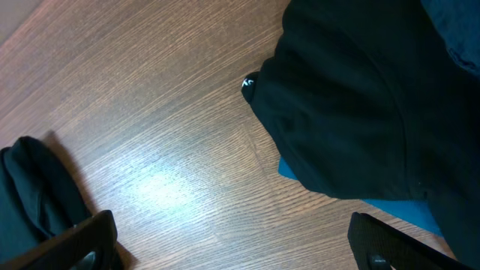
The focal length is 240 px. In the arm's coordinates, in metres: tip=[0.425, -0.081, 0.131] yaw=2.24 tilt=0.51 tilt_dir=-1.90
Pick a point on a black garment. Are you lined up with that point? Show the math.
Black garment: at (361, 96)
Where the gripper would land: (281, 171)
Error right in the picture: about 0.064 m
Error up in the picture: about 0.064 m
Picture right, in the arm's axes = (cos(yaw), sin(yaw)) = (cos(2.24), sin(2.24)) = (-0.620, 0.784)
Picture up, in the arm's axes = (-sin(yaw), cos(yaw)) = (-0.784, -0.620)
Move = error right * picture right + error up * picture up = 0.064 * (-0.620, 0.784) + 0.064 * (-0.784, -0.620) = (-0.090, 0.010) m
Goal = tip + move = (0.425, -0.081) + (-0.090, 0.010) = (0.335, -0.071) m
Length of the move = sqrt((-0.090)^2 + 0.010^2) = 0.091 m
Lined up (within 0.02 m)? 0.091 >= 0.02, so no
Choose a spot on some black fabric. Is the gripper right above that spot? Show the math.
Black fabric: at (42, 205)
Where the gripper would land: (281, 171)
Error right in the picture: about -0.301 m
Error up in the picture: about -0.058 m
Picture right, in the arm's axes = (cos(yaw), sin(yaw)) = (cos(2.24), sin(2.24)) = (-0.620, 0.784)
Picture up, in the arm's axes = (-sin(yaw), cos(yaw)) = (-0.784, -0.620)
Move = error right * picture right + error up * picture up = -0.301 * (-0.620, 0.784) + (-0.058) * (-0.784, -0.620) = (0.232, -0.200) m
Goal = tip + move = (0.425, -0.081) + (0.232, -0.200) = (0.657, -0.281) m
Length of the move = sqrt(0.232^2 + (-0.200)^2) = 0.306 m
Lined up (within 0.02 m)? 0.306 >= 0.02, so no
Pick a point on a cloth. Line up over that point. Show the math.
Cloth: at (409, 210)
Where the gripper would land: (281, 171)
Error right in the picture: about 0.102 m
Error up in the picture: about -0.026 m
Picture right, in the arm's axes = (cos(yaw), sin(yaw)) = (cos(2.24), sin(2.24)) = (-0.620, 0.784)
Picture up, in the arm's axes = (-sin(yaw), cos(yaw)) = (-0.784, -0.620)
Move = error right * picture right + error up * picture up = 0.102 * (-0.620, 0.784) + (-0.026) * (-0.784, -0.620) = (-0.043, 0.096) m
Goal = tip + move = (0.425, -0.081) + (-0.043, 0.096) = (0.382, 0.015) m
Length of the move = sqrt((-0.043)^2 + 0.096^2) = 0.105 m
Lined up before moving (within 0.02 m)? 0.105 >= 0.02, so no
